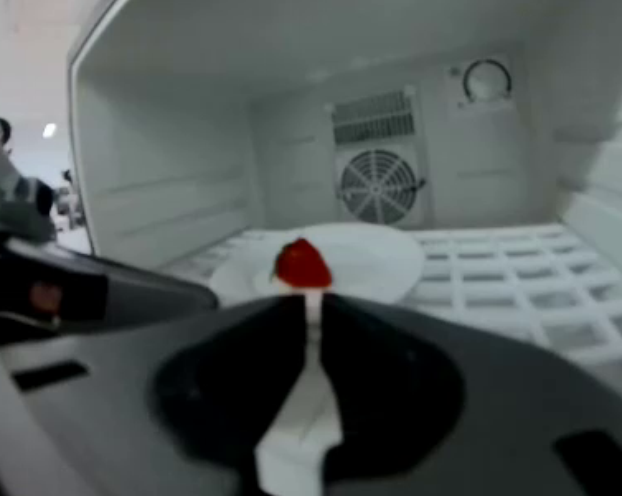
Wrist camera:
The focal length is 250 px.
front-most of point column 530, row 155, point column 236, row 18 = Point column 236, row 18
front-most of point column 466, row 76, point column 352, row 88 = Point column 466, row 76
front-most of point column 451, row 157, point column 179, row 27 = Point column 179, row 27
